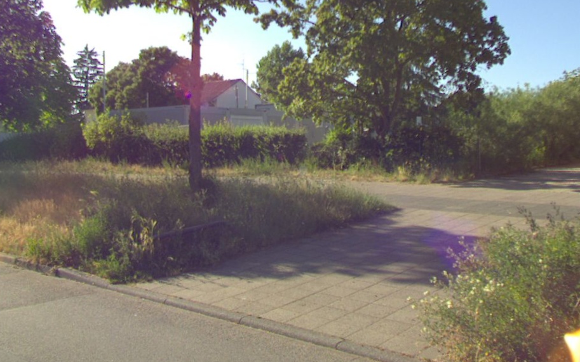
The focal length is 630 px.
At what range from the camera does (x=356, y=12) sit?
16.5 metres

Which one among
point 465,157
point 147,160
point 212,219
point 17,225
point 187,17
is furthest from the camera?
point 147,160

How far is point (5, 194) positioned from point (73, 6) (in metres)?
5.71

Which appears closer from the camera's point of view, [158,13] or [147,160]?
[158,13]

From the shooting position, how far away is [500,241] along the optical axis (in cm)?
864

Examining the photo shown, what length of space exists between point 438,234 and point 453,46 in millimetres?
7995

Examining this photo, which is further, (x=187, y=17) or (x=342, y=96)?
(x=342, y=96)

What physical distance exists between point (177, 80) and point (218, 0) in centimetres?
4090

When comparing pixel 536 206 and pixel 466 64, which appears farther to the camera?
pixel 466 64

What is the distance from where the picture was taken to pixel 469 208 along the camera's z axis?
1147cm

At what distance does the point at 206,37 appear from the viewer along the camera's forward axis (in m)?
11.0

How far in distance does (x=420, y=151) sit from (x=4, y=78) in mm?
28454

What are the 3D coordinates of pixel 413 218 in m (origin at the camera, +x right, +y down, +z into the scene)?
(2.01, 0.58, 10.59)

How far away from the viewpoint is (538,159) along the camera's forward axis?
21421 millimetres

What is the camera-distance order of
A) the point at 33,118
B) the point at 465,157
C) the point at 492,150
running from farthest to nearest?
the point at 33,118 → the point at 492,150 → the point at 465,157

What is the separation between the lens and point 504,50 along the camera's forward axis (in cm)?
1633

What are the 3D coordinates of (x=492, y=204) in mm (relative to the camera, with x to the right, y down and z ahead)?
(3687, 402, 12010)

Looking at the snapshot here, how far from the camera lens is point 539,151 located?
18.0 m

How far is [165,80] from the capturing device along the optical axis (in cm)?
4873

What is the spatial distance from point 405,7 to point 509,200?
6449mm

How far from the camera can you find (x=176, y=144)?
23.5m

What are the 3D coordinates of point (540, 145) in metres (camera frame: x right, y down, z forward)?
(7.13, -1.03, 18.67)

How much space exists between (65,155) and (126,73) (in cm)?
2313
